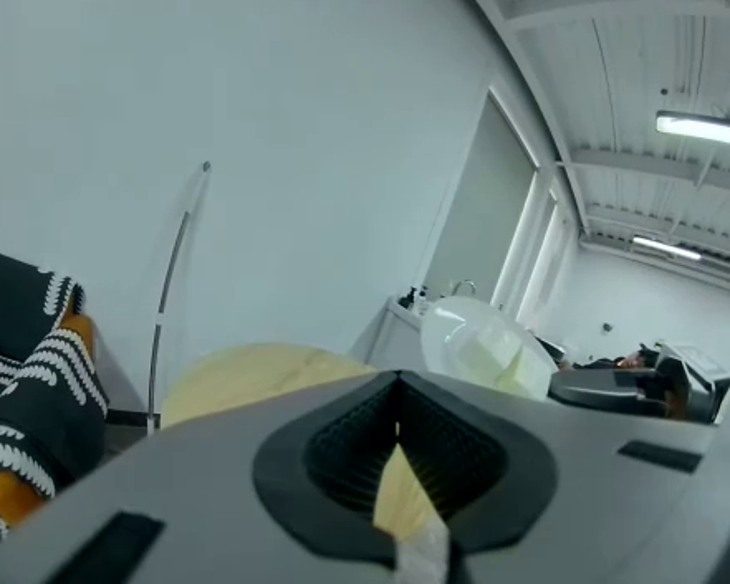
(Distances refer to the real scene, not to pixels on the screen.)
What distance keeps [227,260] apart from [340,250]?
460mm

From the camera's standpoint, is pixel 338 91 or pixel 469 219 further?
pixel 469 219

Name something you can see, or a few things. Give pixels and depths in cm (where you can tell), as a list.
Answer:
- table [259, 378]: 55.5 cm
- plate [489, 346]

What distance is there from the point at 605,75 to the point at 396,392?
2643 millimetres

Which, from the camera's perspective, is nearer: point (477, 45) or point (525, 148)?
point (477, 45)

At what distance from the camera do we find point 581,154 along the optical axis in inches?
81.57

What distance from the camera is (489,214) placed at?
1969mm

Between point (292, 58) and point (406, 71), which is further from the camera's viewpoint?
point (406, 71)

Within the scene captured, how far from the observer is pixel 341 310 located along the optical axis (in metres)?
1.221

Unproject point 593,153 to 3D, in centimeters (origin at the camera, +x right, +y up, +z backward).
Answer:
(271.5, 160.0, -195.9)

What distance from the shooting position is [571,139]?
6.581 ft

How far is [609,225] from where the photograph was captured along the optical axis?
3.196m

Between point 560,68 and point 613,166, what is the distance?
58.64 inches

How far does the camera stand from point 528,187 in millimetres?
2339

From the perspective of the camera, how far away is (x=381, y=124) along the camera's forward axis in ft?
3.163

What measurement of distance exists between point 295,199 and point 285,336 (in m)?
0.583

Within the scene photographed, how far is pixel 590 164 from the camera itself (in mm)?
2015

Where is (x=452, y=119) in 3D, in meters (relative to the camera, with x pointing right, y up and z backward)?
(0.484, 0.980, -1.162)
